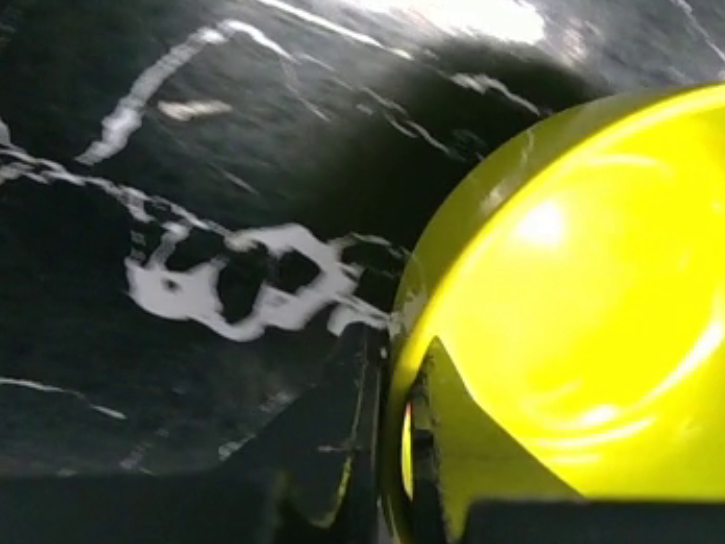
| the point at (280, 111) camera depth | 15.4cm |
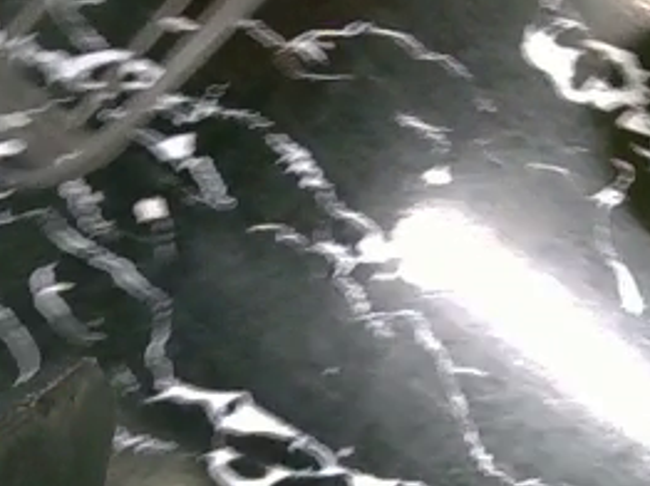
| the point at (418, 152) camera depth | 31.1cm |
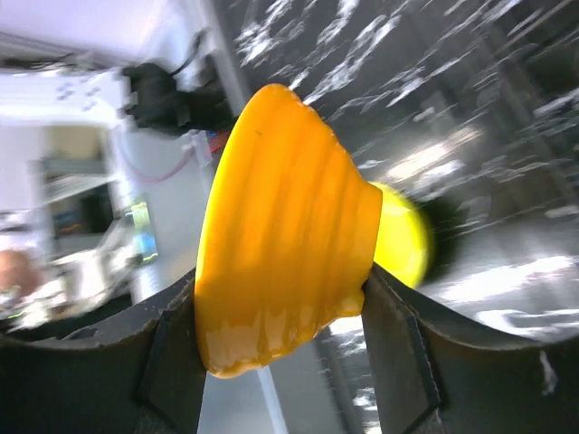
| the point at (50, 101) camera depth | 40.2cm |
